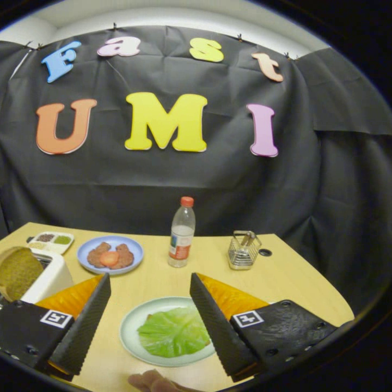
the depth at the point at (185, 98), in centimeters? About 66.7cm from the camera.
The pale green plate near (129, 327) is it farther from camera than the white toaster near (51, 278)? Yes.
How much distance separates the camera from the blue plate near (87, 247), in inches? 17.5in from the camera.
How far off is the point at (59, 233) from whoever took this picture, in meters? Maybe 0.487m.
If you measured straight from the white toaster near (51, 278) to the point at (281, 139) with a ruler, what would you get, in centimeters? I get 103.2cm.
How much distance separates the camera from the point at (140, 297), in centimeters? It's 31.9cm away.
